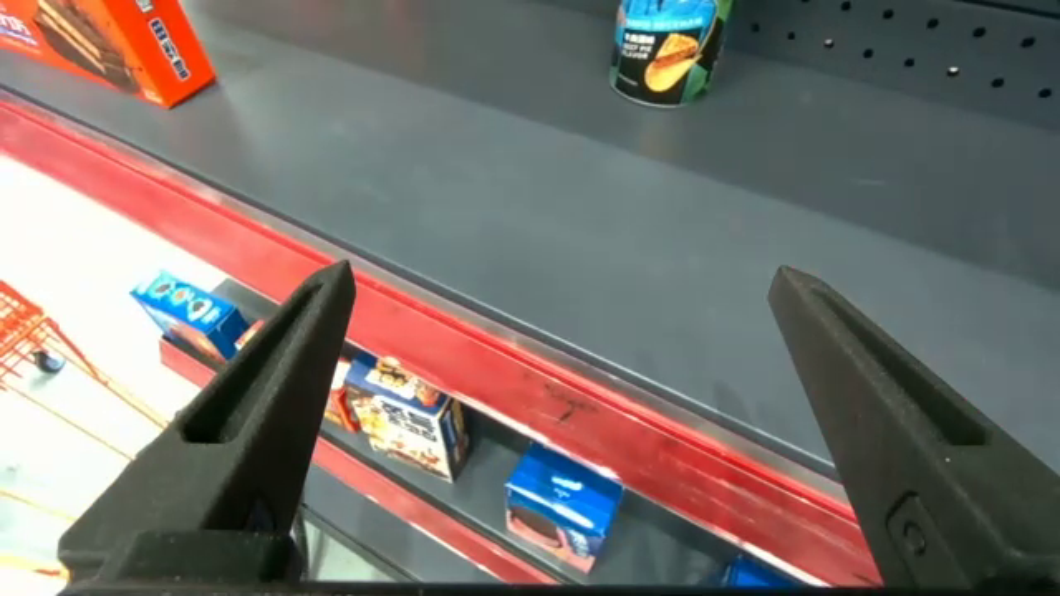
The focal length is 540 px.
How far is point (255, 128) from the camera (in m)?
0.339
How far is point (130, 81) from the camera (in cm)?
34.8
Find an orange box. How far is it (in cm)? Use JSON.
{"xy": [123, 42], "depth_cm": 32.0}
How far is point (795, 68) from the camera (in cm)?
40.5
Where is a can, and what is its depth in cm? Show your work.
Location: (671, 30)
Opposite edges: (613, 52), (719, 52)
Apparent span = 719 - 613 = 106 px
Physical span ≈ 6.8 cm
Distance = focal length * physical span / apparent span = 540 * 6.8 / 106 = 34.6 cm
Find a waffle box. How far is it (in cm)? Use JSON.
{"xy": [409, 416], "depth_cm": 51.0}
